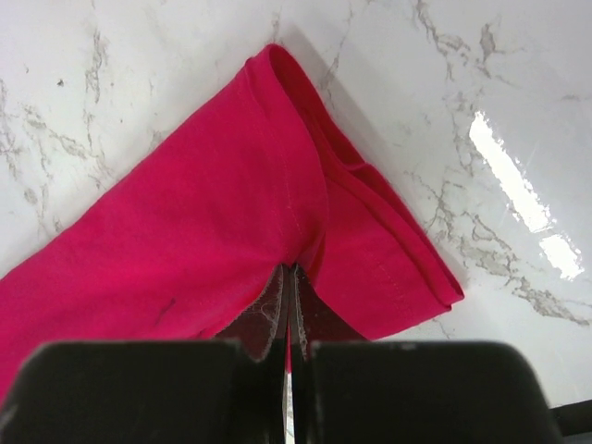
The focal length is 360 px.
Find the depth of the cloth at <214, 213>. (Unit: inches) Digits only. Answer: 7.9
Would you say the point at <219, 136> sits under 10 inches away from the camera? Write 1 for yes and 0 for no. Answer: 1
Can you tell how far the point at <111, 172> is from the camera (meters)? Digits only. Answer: 0.234
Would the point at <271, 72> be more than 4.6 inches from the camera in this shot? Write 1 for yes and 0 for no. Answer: 1
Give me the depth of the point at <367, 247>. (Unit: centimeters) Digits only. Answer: 18.1
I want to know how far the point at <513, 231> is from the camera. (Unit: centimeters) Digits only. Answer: 16.3
